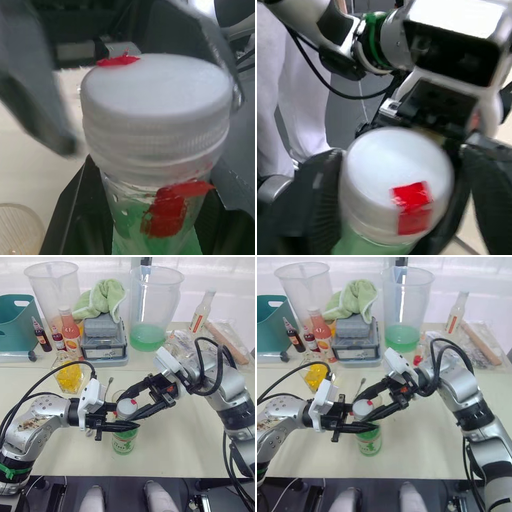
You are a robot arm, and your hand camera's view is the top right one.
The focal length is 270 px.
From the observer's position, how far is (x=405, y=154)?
97mm

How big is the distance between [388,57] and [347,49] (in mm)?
51

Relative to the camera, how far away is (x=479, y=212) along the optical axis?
0.274 feet

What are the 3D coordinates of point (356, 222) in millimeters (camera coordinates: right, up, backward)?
(-9, -32, -88)

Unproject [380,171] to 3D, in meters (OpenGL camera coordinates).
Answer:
(-0.001, -0.015, -0.089)

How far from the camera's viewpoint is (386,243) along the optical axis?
92 mm

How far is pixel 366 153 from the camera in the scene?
0.093 m

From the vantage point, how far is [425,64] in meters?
0.133

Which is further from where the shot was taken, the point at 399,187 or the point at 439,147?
the point at 439,147

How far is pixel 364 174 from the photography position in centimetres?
8.7

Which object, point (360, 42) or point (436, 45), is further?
point (360, 42)

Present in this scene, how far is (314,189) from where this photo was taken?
7.3 centimetres

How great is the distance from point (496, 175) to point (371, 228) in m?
0.042

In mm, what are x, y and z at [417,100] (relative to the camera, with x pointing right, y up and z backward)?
(17, 14, -137)

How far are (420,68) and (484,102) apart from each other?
3.7 centimetres

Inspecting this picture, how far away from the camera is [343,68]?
32.8cm

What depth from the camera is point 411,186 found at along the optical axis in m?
0.086

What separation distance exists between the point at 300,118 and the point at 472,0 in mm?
936

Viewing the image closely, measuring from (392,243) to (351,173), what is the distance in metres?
0.029

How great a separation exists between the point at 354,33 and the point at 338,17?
0.025 metres

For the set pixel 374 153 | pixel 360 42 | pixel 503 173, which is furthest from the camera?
pixel 360 42

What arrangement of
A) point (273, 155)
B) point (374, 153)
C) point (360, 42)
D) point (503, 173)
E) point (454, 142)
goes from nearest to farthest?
point (503, 173) → point (374, 153) → point (454, 142) → point (360, 42) → point (273, 155)

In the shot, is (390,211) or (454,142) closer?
(390,211)
